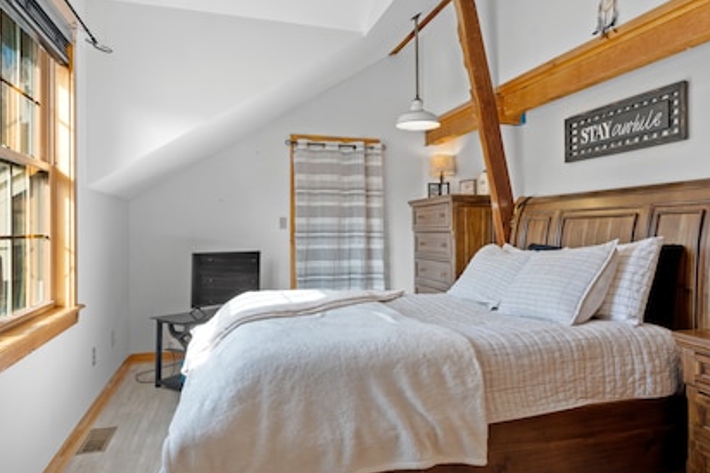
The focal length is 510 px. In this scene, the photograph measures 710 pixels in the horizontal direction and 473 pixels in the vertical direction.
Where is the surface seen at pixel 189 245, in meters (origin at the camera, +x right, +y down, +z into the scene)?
(-1.53, 0.08, 4.79)

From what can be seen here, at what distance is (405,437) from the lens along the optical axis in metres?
1.70

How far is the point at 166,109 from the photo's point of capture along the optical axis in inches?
129

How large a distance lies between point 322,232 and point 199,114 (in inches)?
77.3

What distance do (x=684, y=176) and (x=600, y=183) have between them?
592 mm

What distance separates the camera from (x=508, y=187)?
3.62 metres

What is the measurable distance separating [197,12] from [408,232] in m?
2.90

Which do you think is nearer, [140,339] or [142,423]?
[142,423]

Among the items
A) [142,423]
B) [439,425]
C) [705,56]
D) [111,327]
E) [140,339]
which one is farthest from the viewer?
[140,339]

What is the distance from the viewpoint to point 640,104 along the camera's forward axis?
2735mm

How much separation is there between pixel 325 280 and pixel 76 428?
257cm

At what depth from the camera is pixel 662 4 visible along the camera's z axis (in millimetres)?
2434

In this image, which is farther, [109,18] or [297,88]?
[297,88]

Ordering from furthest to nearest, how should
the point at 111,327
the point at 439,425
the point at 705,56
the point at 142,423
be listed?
the point at 111,327, the point at 142,423, the point at 705,56, the point at 439,425

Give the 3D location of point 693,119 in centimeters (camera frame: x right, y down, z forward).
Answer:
(170, -59, 245)

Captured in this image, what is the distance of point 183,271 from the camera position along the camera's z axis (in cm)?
477

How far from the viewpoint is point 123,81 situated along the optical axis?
3201mm

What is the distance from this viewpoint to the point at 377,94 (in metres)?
5.22

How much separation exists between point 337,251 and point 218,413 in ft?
11.5

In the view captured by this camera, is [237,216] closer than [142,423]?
No

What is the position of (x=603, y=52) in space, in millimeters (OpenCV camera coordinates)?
(1428, -1055, 2821)

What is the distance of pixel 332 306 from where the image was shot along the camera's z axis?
240 cm

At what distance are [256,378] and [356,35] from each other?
8.86 feet
